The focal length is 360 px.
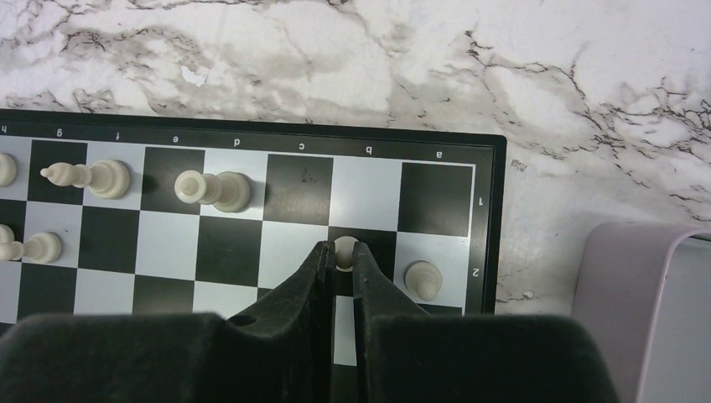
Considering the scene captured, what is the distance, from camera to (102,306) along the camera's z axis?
0.591 ft

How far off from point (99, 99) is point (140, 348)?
0.726ft

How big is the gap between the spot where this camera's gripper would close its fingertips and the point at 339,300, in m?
0.033

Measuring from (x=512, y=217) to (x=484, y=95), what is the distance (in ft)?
0.204

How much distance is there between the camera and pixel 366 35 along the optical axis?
186 mm

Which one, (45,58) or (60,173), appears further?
(45,58)

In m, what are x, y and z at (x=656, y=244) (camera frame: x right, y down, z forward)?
(0.108, 0.015, 0.129)

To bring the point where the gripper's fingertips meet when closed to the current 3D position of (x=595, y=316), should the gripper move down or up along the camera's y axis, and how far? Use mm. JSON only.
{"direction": "down", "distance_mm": 29}

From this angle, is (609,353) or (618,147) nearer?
(609,353)

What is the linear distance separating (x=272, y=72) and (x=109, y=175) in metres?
0.093

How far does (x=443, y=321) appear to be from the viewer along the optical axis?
1.32 inches

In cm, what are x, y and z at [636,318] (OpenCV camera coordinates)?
(10.1, 4.2, 13.0)

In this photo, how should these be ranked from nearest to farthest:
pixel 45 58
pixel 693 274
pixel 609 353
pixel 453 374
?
pixel 453 374, pixel 609 353, pixel 693 274, pixel 45 58

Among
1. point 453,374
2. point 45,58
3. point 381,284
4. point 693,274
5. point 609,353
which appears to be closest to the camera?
point 453,374

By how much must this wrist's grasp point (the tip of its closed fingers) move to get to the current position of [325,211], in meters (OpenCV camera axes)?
(-0.009, -0.015, 0.020)

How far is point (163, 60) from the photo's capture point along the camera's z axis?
0.197 metres

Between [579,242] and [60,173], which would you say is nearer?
[60,173]

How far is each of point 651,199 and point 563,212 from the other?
0.134 ft

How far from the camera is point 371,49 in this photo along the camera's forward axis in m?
0.186

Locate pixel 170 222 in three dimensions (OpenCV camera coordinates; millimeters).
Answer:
(-91, 9, 177)

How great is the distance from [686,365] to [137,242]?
26.7 centimetres

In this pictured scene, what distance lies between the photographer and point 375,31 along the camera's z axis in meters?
0.186

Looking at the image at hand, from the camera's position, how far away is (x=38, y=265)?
0.184 m

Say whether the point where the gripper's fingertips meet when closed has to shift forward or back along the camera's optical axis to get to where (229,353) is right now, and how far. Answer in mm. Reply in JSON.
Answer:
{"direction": "back", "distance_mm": 110}

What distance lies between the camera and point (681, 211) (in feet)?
0.557

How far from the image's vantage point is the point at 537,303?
0.576 feet

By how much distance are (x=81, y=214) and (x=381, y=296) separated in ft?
0.570
